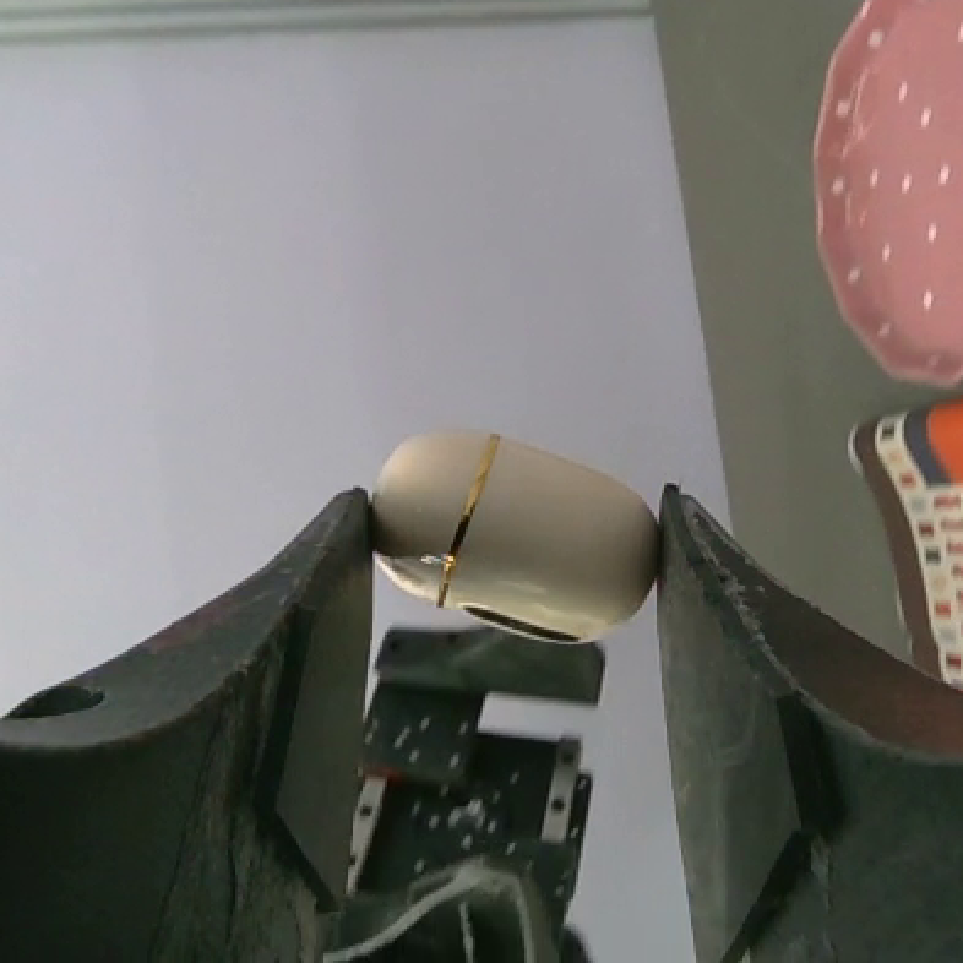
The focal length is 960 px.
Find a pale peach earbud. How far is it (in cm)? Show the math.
Pixel: (508, 532)
Endpoints: (483, 618), (543, 453)
Apparent size = √((543 − 483)² + (618 − 453)²) = 176 px
Real size ≈ 2.7 cm
Depth = focal length × real size / apparent size = 960 × 2.7 / 176 = 14.7 cm
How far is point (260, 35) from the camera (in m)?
0.828
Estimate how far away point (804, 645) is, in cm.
8.8
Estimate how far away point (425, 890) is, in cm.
32.4
